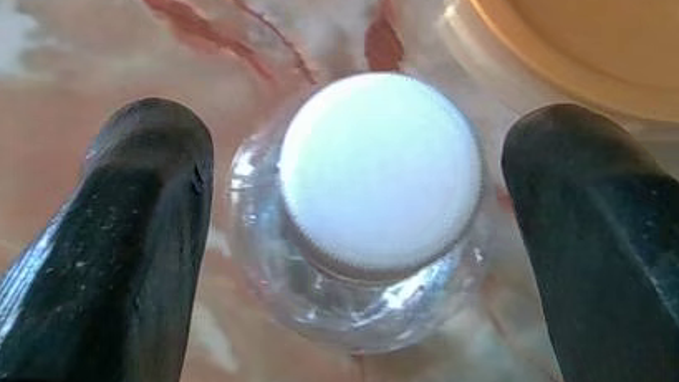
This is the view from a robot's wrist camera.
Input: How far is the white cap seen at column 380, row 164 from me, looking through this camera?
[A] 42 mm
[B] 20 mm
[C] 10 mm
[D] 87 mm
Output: [D] 87 mm
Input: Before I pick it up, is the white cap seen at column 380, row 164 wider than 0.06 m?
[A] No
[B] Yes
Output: [A] No
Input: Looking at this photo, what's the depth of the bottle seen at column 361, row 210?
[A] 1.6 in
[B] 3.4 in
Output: [B] 3.4 in
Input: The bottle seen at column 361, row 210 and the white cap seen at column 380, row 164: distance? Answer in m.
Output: 0.007 m
